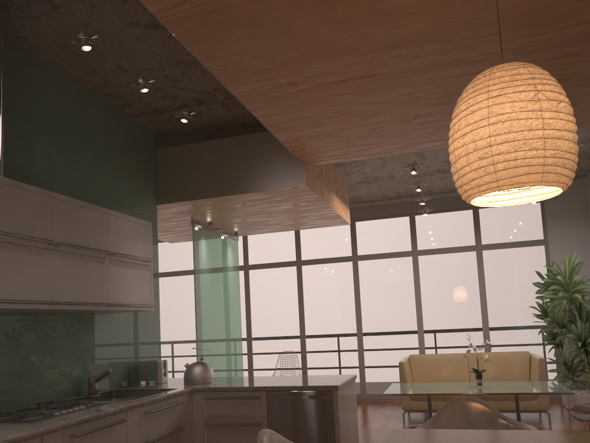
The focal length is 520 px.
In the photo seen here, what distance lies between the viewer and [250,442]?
3849 mm

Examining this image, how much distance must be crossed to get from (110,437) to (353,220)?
662 cm

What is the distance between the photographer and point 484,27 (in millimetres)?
2723

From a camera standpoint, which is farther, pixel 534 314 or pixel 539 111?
pixel 534 314

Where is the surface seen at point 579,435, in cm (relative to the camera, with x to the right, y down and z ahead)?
(126, 94, 222)

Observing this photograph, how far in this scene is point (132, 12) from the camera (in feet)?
11.4

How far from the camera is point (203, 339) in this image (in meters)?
5.94

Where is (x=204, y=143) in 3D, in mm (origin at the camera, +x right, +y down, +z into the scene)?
(-895, -761, 5225)

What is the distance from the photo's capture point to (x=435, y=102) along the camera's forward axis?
3.59 metres

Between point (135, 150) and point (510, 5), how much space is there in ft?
11.6

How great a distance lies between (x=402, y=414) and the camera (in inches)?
282

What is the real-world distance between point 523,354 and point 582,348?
0.74 m

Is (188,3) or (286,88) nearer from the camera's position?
(188,3)

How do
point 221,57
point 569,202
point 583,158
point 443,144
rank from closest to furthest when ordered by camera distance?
point 221,57 → point 443,144 → point 583,158 → point 569,202

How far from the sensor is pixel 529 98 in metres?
1.68

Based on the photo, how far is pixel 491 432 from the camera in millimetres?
2360

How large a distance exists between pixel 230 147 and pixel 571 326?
4.80 meters

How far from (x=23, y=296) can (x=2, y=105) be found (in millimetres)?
1144

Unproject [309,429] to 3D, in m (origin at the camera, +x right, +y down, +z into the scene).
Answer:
(0.10, 1.54, 3.73)

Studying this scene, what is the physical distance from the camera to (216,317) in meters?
6.32

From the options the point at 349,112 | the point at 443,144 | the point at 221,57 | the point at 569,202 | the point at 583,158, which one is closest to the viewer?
the point at 221,57

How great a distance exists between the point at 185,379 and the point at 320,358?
194 inches
